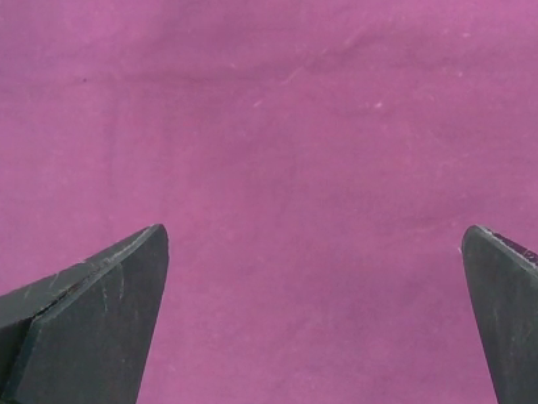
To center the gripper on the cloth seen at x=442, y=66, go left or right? Right
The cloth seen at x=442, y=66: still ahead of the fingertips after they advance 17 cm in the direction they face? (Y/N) N
